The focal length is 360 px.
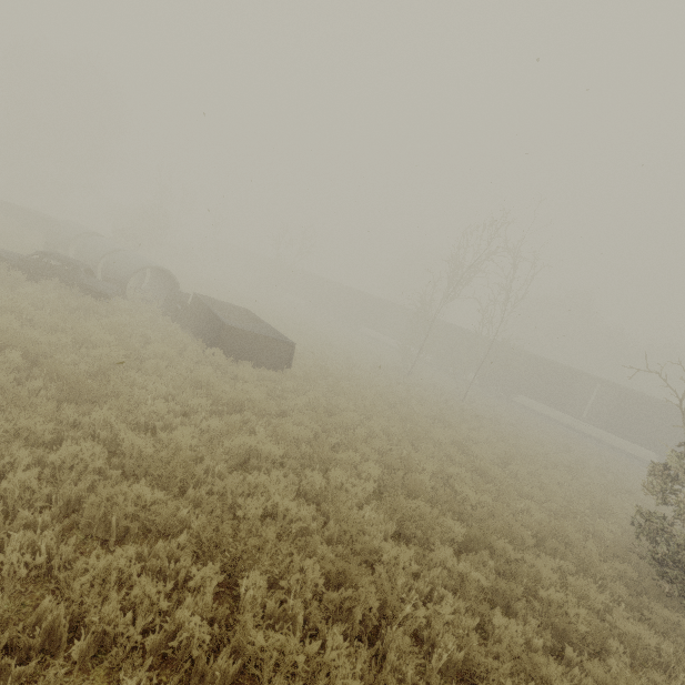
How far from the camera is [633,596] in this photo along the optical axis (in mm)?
7780

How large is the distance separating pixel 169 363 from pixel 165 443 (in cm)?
426

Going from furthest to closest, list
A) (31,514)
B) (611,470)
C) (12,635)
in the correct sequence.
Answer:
(611,470)
(31,514)
(12,635)

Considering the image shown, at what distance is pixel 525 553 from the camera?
6843 mm

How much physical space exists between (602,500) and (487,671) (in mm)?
12484

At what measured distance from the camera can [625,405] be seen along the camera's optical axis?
27.6 meters

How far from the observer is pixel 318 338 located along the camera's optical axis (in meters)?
26.7

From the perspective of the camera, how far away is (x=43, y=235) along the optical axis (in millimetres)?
21463

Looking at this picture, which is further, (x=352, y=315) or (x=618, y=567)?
(x=352, y=315)

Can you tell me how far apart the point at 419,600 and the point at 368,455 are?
4.33 metres

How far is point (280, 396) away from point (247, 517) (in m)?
6.41

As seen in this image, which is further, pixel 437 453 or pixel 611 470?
pixel 611 470

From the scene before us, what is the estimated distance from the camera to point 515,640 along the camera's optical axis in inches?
196

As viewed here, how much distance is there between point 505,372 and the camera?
32825 millimetres

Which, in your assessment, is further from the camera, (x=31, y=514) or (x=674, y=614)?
(x=674, y=614)

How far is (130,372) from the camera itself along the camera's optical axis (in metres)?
8.23

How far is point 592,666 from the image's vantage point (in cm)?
493

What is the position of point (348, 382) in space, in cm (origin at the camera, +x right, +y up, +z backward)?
(26, -181, -1610)

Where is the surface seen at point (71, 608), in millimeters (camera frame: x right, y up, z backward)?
(-2425, -2386, -3220)

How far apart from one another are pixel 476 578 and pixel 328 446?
3906 mm

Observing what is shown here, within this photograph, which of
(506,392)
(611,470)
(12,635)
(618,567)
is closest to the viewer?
(12,635)
